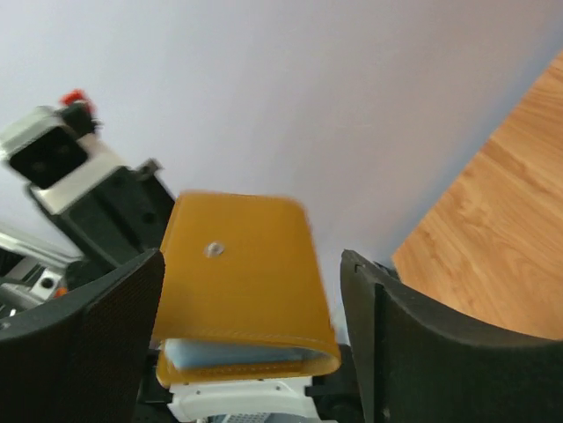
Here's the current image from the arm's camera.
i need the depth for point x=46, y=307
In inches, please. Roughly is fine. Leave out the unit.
3

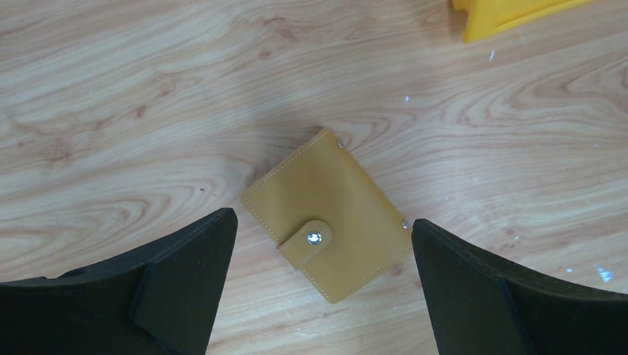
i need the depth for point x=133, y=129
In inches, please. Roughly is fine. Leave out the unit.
9

